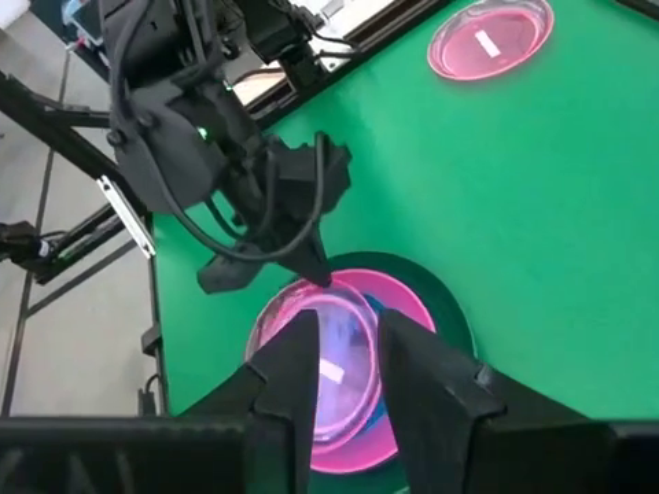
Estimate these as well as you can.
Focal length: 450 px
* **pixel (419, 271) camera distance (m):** 0.442
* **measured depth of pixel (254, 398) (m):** 0.063
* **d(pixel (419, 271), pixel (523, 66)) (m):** 0.320
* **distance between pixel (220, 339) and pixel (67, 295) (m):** 2.272
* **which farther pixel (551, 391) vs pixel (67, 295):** pixel (67, 295)
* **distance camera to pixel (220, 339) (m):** 0.558
